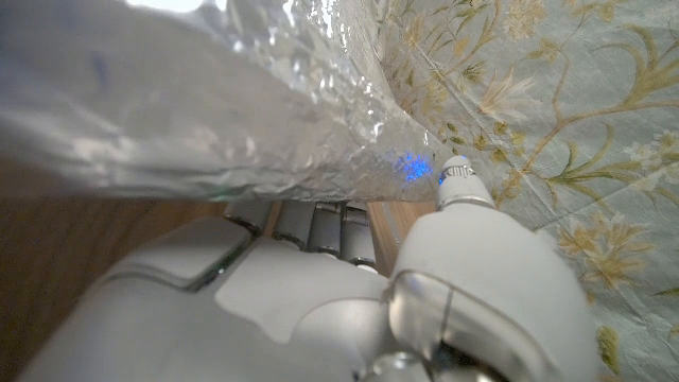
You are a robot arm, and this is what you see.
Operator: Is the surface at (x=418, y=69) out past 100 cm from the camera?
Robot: nope
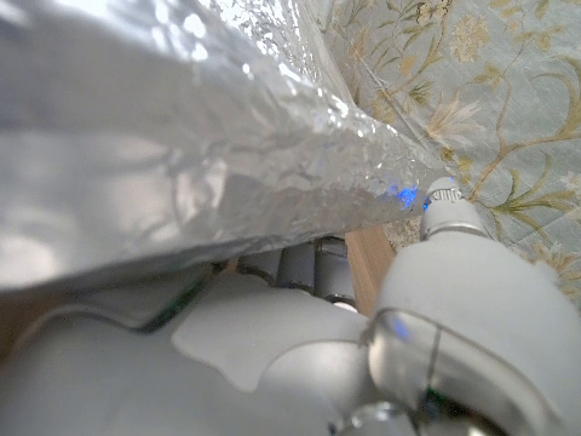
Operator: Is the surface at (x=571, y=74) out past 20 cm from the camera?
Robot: yep
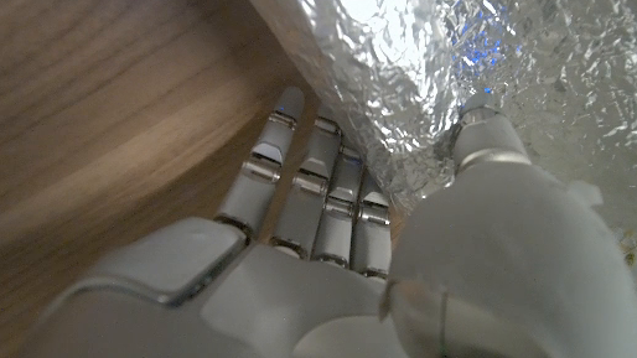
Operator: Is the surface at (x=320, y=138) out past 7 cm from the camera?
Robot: yep
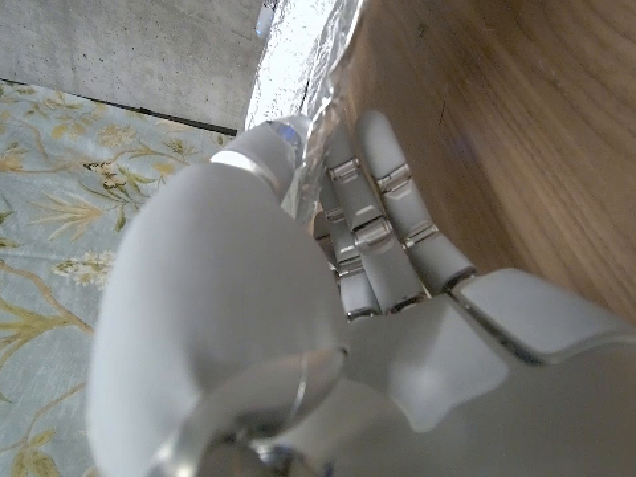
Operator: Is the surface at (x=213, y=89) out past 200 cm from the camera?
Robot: nope
